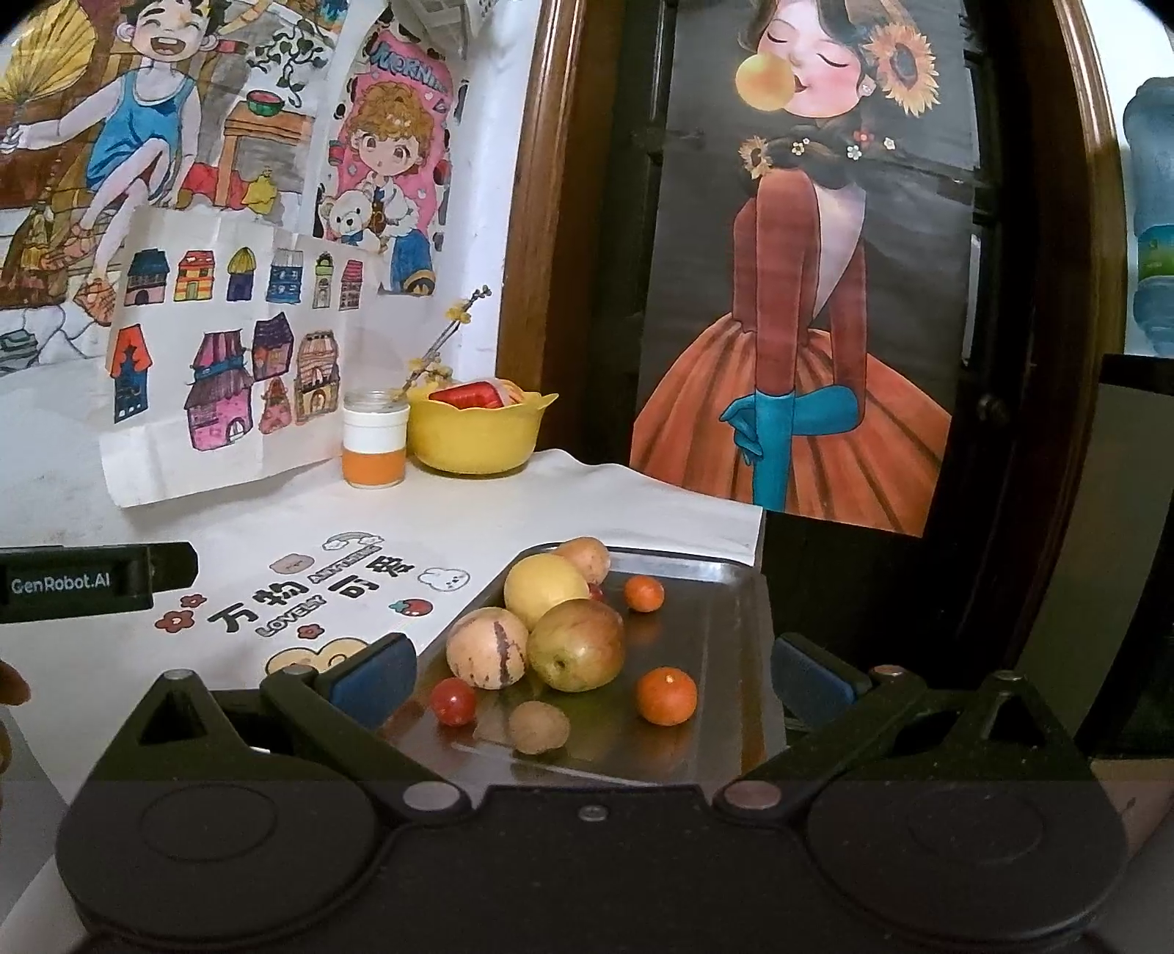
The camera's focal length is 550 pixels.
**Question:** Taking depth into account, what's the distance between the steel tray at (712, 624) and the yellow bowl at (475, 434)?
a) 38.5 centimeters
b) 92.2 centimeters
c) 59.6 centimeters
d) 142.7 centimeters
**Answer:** a)

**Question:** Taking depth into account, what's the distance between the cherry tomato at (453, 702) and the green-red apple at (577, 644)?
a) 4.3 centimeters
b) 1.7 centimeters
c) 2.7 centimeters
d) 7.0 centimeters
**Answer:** d)

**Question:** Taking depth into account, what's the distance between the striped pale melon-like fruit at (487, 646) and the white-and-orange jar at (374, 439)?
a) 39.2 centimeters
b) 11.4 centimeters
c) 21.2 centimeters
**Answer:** a)

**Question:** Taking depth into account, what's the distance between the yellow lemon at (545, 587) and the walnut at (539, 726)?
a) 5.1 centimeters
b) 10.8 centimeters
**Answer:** b)

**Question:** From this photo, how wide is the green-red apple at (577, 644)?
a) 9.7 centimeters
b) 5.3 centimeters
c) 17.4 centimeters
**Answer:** b)

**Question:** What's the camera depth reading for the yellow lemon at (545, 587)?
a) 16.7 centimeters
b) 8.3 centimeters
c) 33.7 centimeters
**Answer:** c)

